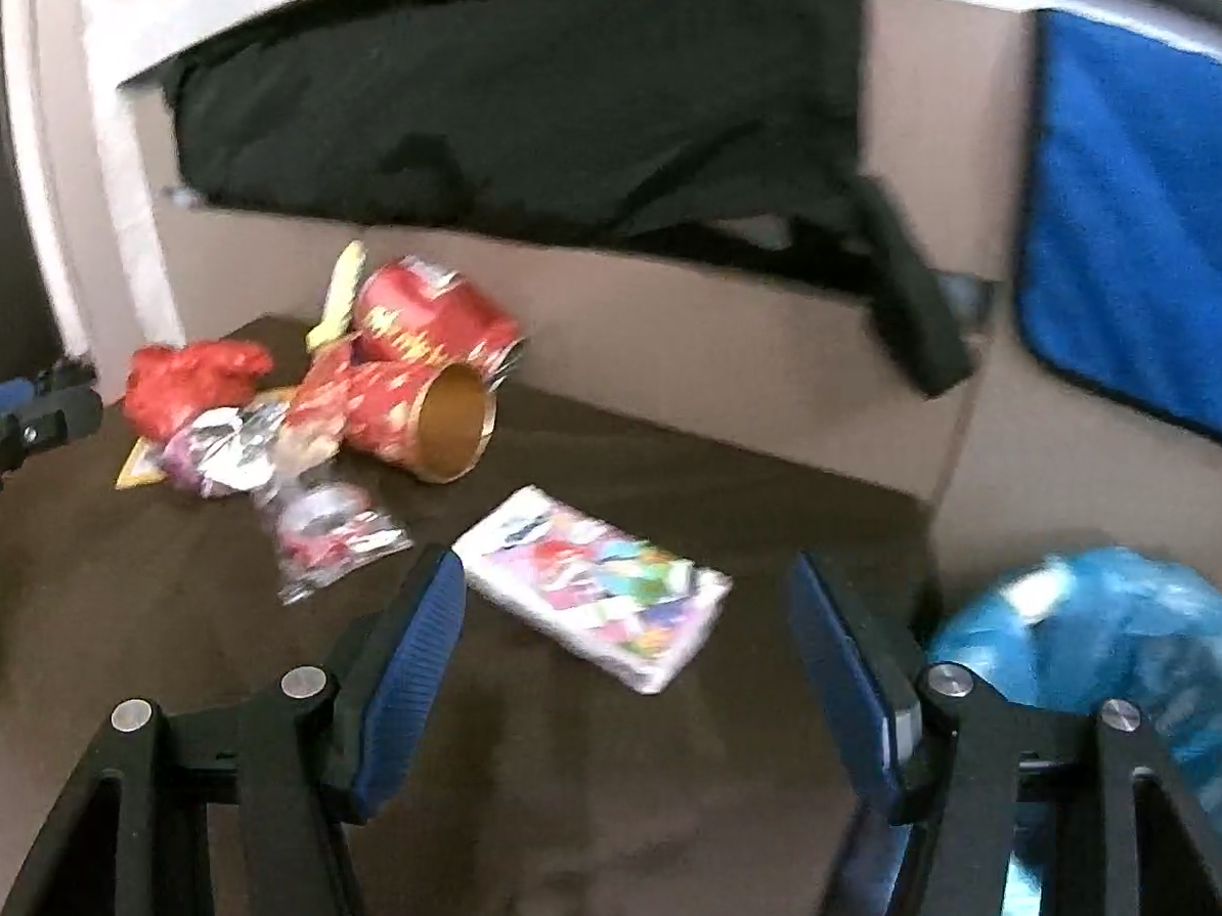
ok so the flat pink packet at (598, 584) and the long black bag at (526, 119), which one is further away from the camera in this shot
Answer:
long black bag
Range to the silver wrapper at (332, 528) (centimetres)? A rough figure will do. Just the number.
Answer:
28
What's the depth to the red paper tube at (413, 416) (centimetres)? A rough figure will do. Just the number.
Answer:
30
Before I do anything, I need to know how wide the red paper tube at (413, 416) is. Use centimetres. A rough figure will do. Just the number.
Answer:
6
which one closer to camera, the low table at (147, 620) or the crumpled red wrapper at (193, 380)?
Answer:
low table
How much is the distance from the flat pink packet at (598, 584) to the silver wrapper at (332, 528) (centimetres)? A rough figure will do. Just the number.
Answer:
14
